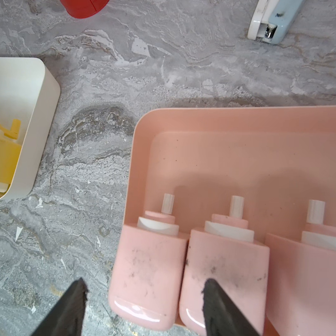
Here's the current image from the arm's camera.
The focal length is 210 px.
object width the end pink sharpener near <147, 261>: 5.2 cm
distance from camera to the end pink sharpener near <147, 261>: 15.7 cm
